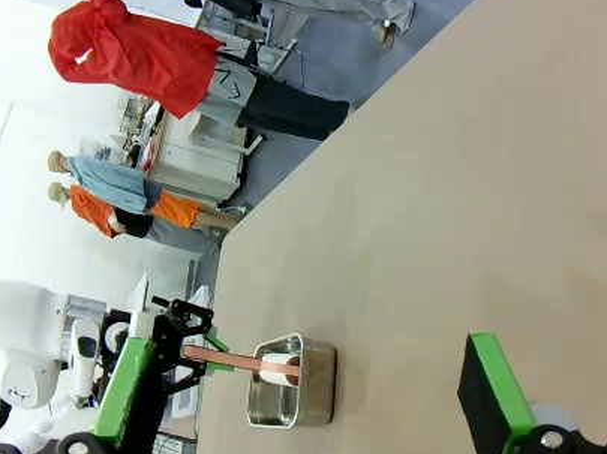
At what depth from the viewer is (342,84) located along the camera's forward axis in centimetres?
312.1

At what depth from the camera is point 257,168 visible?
396.5 cm

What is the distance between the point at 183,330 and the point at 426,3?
2.218 meters

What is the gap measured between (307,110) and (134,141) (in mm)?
2138

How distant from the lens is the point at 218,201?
13.918 ft

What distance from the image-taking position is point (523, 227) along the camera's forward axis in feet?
1.481

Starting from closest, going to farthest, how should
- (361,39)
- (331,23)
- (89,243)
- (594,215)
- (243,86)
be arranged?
(594,215) < (243,86) < (361,39) < (331,23) < (89,243)

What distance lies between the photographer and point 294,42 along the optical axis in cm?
422.1

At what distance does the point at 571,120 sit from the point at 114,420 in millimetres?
433

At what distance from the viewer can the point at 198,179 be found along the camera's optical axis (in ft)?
12.895

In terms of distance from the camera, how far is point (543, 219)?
0.430 m

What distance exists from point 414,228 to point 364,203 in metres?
0.139

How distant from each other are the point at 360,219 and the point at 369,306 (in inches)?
5.31

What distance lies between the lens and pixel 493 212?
492 mm

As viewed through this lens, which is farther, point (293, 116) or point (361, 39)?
point (361, 39)

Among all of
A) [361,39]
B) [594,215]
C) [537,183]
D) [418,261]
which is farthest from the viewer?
[361,39]

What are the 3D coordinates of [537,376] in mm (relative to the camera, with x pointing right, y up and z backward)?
(185, -121, -394)

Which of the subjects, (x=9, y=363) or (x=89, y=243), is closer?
(x=9, y=363)

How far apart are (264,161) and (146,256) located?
1868mm

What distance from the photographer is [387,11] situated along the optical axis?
98.29 inches

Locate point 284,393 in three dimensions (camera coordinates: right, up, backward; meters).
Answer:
(-0.031, -0.255, -0.808)

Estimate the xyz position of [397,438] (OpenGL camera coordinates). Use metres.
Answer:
(0.098, -0.225, -0.541)

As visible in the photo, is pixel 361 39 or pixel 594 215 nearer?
pixel 594 215
